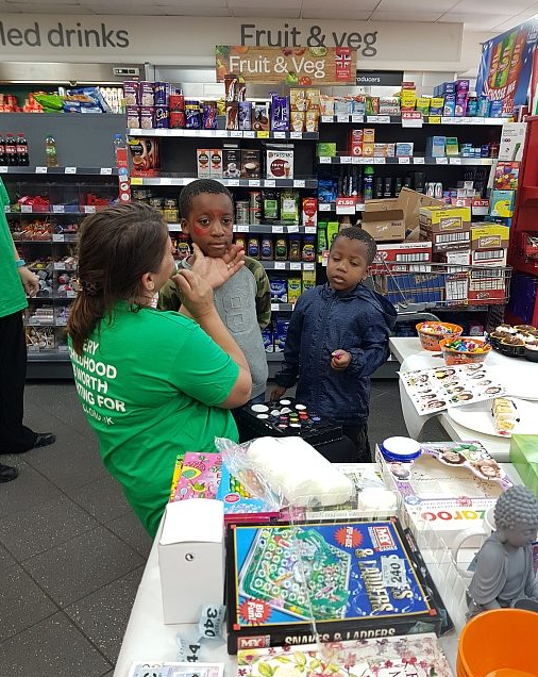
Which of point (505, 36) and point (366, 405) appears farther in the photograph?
point (505, 36)

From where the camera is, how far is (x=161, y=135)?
3983 millimetres

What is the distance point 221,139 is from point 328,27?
186 inches

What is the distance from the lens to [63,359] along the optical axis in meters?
4.36

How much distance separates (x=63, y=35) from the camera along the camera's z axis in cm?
776

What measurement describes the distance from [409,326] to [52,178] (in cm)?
321

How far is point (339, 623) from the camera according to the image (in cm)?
82

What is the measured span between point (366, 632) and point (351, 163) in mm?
3776

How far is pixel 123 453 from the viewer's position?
140 centimetres

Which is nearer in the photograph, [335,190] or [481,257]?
[481,257]

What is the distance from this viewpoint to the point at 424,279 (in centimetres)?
345

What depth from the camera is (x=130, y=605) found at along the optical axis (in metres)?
2.11

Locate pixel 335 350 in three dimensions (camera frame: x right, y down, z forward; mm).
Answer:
(275, 51, 2162)

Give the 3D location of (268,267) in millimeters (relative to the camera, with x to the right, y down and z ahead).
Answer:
(-4, -578, 4274)

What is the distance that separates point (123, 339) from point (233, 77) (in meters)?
3.36

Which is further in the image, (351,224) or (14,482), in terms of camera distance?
(351,224)

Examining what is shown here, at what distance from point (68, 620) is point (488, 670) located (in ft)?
5.94

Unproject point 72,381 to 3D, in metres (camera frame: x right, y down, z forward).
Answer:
(-1.69, 0.37, 4.48)

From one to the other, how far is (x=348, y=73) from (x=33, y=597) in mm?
4232

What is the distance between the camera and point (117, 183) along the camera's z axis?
14.1ft

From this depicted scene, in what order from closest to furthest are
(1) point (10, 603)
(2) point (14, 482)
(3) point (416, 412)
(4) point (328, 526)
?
(4) point (328, 526)
(3) point (416, 412)
(1) point (10, 603)
(2) point (14, 482)

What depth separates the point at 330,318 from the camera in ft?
7.32

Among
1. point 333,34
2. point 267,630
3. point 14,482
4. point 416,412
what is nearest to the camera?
point 267,630
